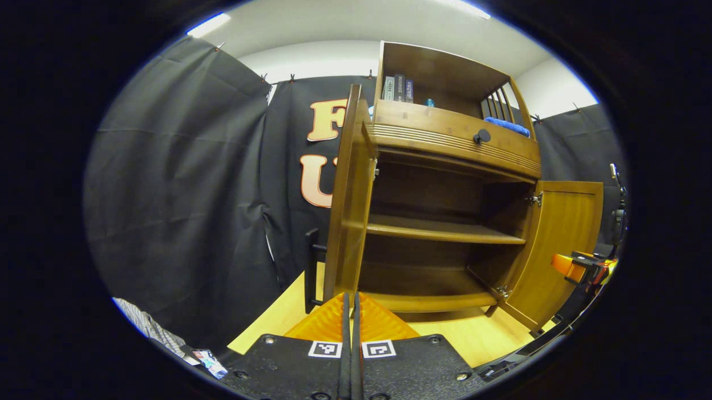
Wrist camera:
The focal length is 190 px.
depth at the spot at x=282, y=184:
0.365 m
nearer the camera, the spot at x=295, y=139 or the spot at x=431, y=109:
the spot at x=431, y=109
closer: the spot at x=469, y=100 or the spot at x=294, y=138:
the spot at x=469, y=100
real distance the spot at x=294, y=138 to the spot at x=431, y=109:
0.310 m
